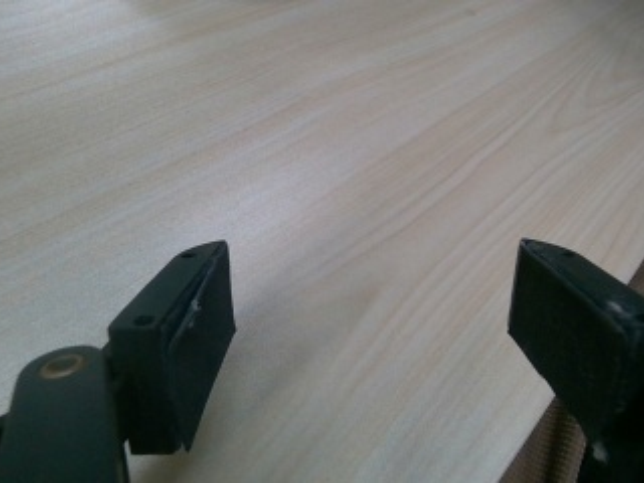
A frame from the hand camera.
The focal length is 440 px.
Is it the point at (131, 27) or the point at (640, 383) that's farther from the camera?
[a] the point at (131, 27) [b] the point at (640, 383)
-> a
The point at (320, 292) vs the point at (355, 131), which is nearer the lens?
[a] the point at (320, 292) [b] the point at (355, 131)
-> a
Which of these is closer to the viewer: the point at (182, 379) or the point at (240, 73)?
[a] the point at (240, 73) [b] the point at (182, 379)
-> b
